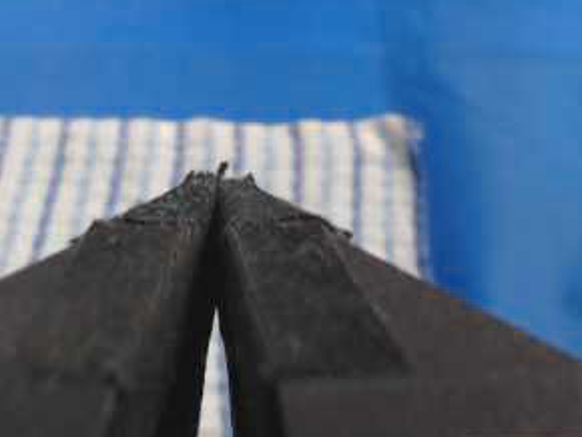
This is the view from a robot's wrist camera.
Q1. In this image, is the spot at pixel (255, 67) over 0.3 meters away from the camera?
A1. yes

Q2. In this image, is the spot at pixel (3, 159) over 0.3 meters away from the camera?
A2. yes

Q3. In this image, is the spot at pixel (446, 275) over 0.2 meters away from the camera?
A3. yes

Q4. In this image, is the spot at pixel (59, 59) over 1.5 meters away from the camera?
A4. no

Q5. In this image, is the spot at pixel (390, 85) over 2 meters away from the camera?
A5. no

Q6. In this image, is the spot at pixel (526, 115) over 0.8 meters away from the camera?
A6. no

